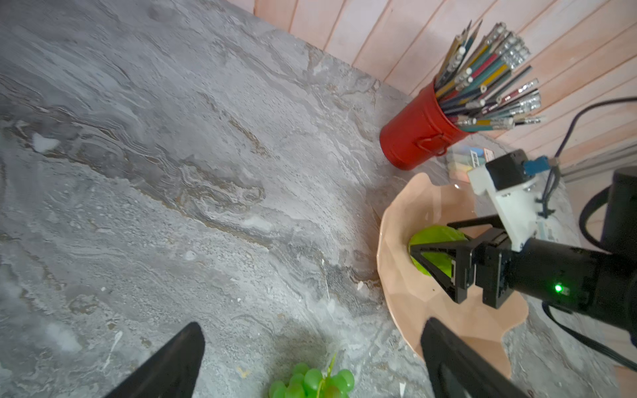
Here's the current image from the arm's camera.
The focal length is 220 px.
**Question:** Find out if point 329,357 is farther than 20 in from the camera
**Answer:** nope

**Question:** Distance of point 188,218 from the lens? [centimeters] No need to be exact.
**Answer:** 26 cm

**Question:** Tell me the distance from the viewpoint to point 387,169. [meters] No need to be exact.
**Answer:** 0.39 m

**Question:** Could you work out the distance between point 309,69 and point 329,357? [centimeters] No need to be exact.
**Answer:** 41 cm

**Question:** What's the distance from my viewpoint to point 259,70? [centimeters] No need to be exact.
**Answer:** 35 cm

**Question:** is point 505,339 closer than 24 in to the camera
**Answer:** yep

